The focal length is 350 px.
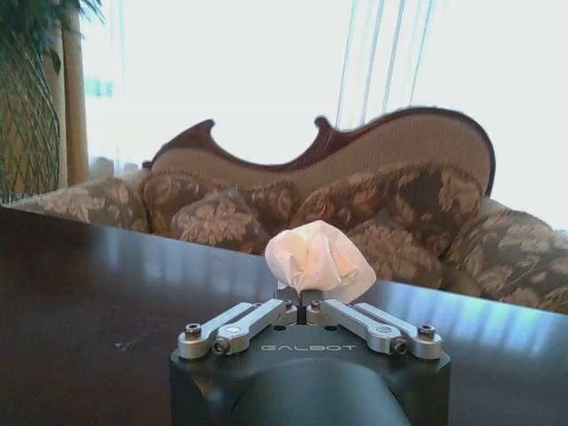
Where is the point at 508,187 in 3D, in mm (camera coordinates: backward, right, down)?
(-2107, 1395, -167)

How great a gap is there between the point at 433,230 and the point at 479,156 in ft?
1.440

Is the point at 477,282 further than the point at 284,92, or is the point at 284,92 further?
the point at 284,92

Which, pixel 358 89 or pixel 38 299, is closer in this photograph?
pixel 38 299

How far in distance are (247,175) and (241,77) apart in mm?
868

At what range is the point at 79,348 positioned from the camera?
287 mm

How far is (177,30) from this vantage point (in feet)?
7.165

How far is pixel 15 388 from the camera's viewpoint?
245mm

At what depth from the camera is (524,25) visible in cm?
188.3

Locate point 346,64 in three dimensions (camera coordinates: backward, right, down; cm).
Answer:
(-207.8, 39.9, -90.5)

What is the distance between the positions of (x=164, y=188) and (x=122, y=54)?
133.4 centimetres

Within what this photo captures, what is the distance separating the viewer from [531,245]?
1.014 meters

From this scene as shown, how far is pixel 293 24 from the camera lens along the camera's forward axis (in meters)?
2.062

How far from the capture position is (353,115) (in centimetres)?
215.4

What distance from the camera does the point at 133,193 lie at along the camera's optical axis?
5.023 ft

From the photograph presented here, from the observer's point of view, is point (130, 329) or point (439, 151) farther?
point (439, 151)

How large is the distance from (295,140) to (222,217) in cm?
105.2

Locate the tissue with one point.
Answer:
[316, 261]
